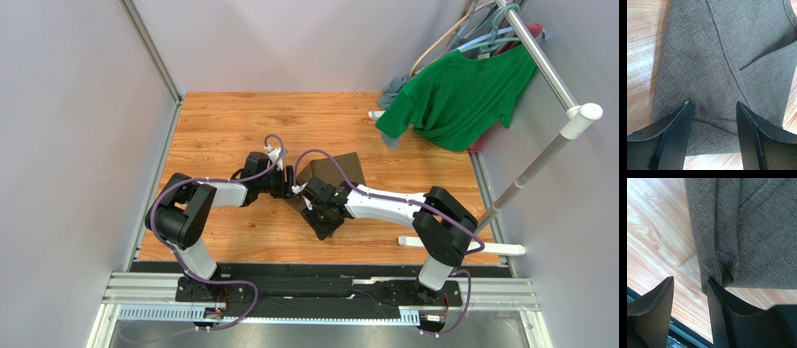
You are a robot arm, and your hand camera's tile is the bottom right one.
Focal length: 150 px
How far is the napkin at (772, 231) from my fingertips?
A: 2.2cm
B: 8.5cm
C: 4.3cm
B: 8.5cm
